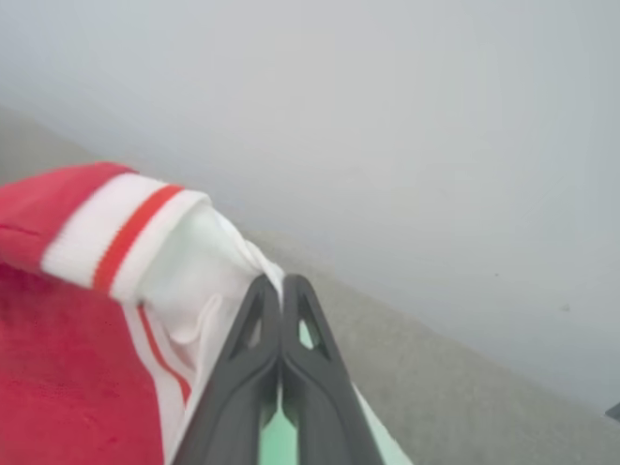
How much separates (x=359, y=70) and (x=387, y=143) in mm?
67

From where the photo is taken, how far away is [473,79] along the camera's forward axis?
0.36 m

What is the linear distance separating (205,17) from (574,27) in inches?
11.65

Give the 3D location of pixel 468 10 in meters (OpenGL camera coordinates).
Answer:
(0.110, 0.155, -0.334)

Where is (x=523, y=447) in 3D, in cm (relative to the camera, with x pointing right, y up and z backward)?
(12.0, -12.2, -26.5)

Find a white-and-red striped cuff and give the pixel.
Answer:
(125, 231)

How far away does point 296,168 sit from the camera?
471 mm

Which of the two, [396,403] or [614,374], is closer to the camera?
[396,403]

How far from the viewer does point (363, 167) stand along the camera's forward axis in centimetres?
43.8

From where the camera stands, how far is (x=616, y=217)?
0.37m

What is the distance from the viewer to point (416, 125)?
1.298 ft

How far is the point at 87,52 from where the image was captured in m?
0.50

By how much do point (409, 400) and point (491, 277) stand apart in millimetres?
209

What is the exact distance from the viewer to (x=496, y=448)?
262mm

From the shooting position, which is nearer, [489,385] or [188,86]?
[489,385]

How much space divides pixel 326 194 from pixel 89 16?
315mm

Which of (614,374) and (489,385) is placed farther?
(614,374)

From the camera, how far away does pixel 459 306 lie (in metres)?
0.47
